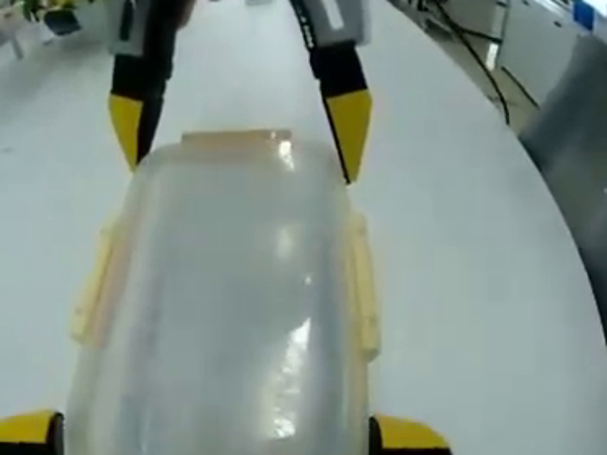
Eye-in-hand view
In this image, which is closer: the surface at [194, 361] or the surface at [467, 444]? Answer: surface at [194, 361]
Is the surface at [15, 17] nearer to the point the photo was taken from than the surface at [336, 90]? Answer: No
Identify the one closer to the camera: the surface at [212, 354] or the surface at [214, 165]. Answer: surface at [212, 354]
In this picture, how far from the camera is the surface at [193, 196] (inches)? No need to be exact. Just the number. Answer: 7
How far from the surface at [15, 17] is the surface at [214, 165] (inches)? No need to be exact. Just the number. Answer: 28
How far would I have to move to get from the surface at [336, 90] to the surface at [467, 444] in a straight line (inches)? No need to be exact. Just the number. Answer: 8
